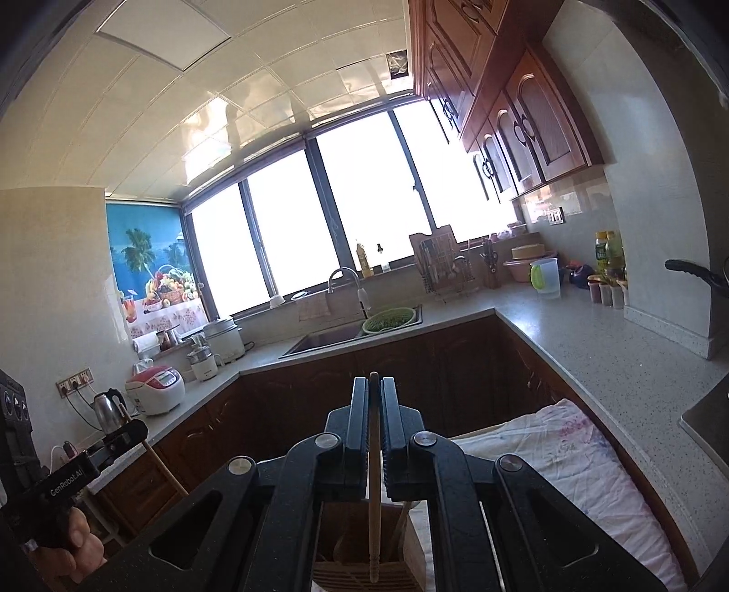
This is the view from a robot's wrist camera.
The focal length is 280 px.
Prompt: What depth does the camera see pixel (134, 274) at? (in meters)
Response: Approximately 1.46 m.

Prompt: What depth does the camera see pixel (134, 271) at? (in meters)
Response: Approximately 1.46 m.

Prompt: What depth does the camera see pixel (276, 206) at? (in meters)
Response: Approximately 2.00 m.

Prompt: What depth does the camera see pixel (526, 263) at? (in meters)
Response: Approximately 1.32 m.

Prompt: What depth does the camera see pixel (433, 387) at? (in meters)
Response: Approximately 1.30 m.

